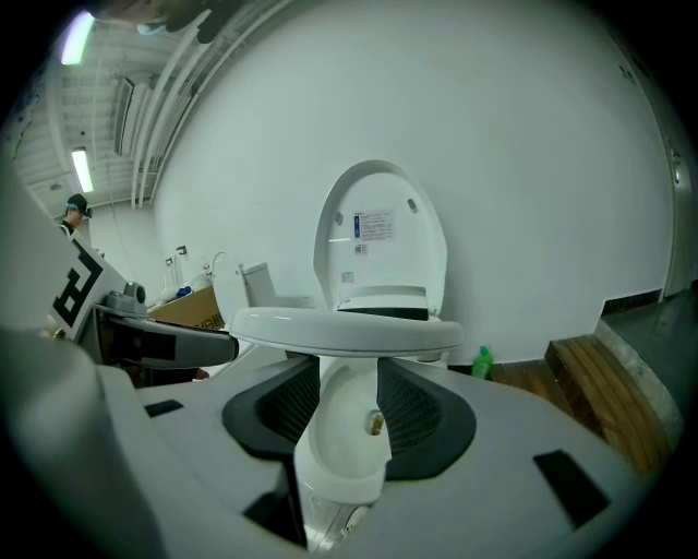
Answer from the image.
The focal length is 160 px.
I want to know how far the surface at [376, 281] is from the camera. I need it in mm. Approx. 561 mm.
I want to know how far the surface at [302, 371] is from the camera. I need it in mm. Approx. 86 mm.
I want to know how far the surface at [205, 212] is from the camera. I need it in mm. Approx. 1121 mm.
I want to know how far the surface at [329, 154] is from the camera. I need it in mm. Approx. 613 mm.
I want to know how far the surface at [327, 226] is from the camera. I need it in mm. Approx. 582 mm.
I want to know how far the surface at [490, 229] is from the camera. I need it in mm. Approx. 468 mm.
